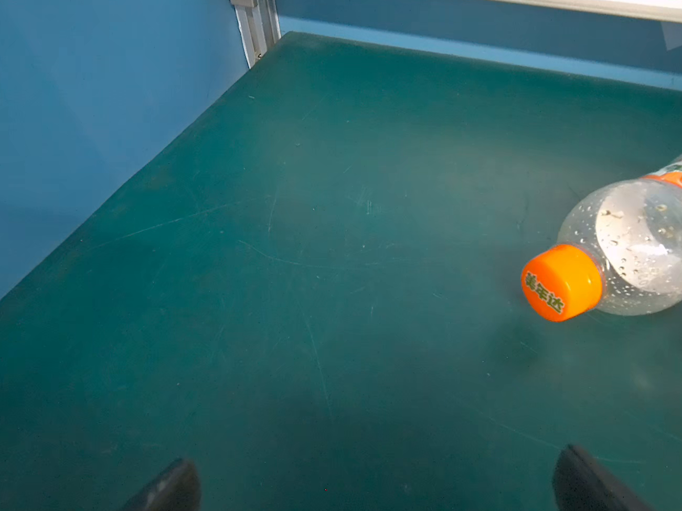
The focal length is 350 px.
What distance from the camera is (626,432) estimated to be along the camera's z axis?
0.143 metres

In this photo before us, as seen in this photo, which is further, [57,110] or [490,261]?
[57,110]

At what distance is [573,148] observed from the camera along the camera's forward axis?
0.259 meters

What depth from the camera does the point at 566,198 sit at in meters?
0.228

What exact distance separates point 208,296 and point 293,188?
8.9cm

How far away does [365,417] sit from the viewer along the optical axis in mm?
157

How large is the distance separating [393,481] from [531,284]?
0.103 meters

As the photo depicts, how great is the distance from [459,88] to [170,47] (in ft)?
0.828

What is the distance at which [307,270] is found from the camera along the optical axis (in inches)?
8.12

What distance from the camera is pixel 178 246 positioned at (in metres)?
0.224

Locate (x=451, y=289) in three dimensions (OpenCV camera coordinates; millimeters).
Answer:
(63, 18, 192)

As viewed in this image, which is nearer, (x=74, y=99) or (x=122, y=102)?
(x=74, y=99)

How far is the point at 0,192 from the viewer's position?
0.225 meters

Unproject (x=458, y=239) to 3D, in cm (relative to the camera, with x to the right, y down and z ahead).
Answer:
(7.4, -0.9, 21.2)

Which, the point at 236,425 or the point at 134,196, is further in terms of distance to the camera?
the point at 134,196

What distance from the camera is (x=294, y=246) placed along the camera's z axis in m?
0.218

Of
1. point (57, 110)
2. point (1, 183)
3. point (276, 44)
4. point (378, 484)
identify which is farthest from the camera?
point (276, 44)

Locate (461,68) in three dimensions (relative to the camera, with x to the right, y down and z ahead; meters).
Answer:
(0.118, -0.169, 0.336)

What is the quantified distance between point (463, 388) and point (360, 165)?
160mm

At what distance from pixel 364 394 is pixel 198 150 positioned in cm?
21.7

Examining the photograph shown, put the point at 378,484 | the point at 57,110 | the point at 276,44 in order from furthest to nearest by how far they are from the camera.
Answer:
the point at 276,44, the point at 57,110, the point at 378,484

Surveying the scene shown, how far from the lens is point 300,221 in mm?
229

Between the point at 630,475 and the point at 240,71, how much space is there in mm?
440
